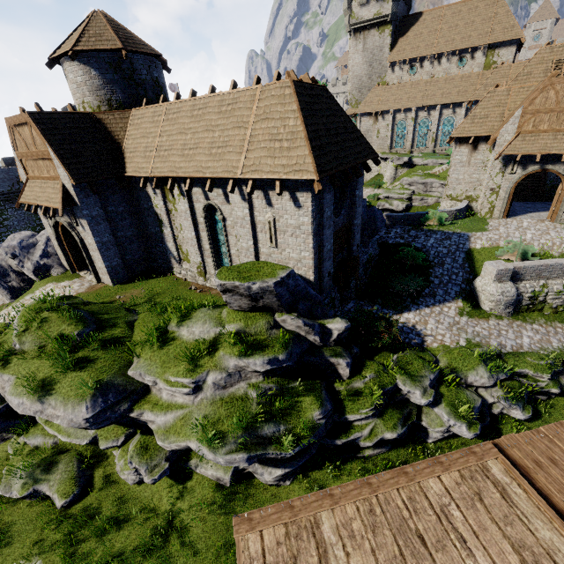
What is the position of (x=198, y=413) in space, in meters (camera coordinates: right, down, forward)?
(-2.76, 4.37, 9.34)

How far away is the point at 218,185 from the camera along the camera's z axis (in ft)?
42.4

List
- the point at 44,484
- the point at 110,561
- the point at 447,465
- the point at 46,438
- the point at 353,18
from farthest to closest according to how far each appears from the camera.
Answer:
the point at 353,18 > the point at 46,438 > the point at 44,484 > the point at 110,561 > the point at 447,465

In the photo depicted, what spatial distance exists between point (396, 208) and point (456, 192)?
646cm

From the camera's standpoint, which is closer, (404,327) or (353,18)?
(404,327)

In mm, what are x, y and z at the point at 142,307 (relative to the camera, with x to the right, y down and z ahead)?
(-7109, 1323, 14352)

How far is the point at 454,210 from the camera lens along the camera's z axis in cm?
2339

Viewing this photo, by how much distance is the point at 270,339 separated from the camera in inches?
392

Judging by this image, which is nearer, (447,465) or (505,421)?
(447,465)

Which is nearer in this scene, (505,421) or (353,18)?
(505,421)

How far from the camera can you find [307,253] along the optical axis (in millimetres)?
11875

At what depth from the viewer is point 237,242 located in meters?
13.6

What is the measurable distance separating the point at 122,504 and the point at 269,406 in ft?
21.4

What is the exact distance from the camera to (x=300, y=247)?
11961 millimetres

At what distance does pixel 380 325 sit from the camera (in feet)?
40.9

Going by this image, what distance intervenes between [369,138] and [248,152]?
3963cm

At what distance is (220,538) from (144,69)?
22449mm

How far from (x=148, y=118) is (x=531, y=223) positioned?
87.8ft

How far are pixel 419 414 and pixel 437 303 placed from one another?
7.13 metres

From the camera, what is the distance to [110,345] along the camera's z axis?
36.4ft

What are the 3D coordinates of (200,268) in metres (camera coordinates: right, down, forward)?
(-4.65, -0.78, 16.09)

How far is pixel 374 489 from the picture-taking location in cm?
507

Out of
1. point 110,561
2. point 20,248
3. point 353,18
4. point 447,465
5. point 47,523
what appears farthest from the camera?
point 353,18
